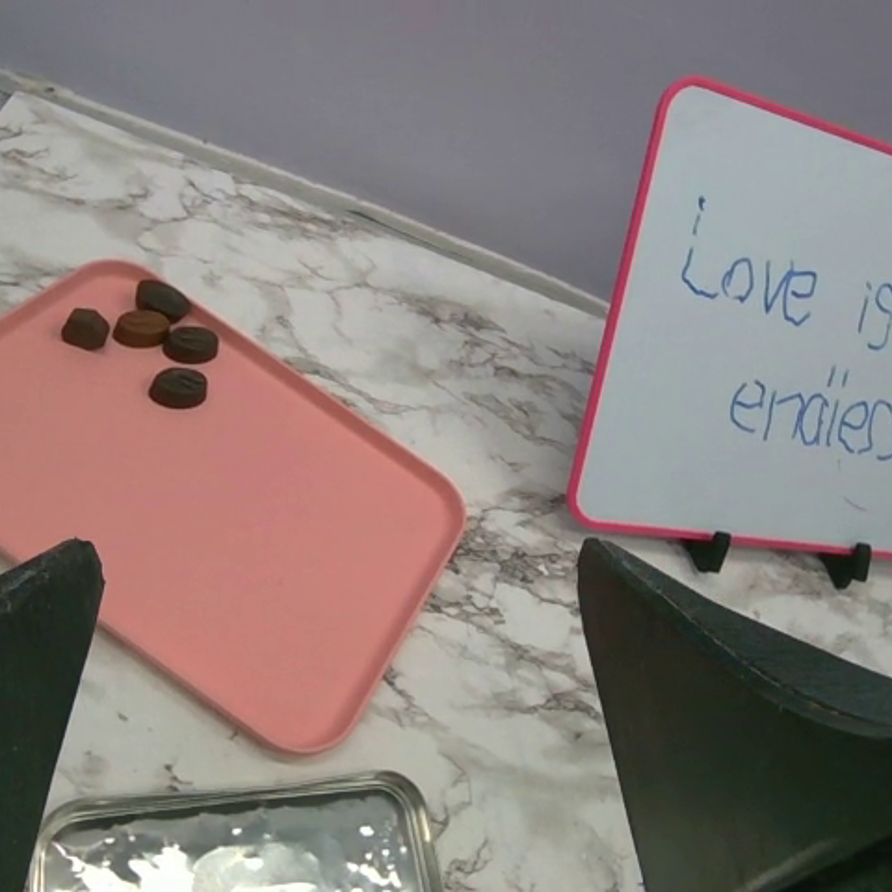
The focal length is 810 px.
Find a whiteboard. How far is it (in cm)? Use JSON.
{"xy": [835, 296], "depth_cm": 58.0}
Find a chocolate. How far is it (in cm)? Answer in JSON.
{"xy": [179, 389], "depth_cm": 50.1}
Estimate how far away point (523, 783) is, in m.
0.446
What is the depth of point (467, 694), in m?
0.467
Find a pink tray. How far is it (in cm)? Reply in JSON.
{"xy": [272, 524], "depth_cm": 48.1}
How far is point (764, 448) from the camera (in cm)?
59.0
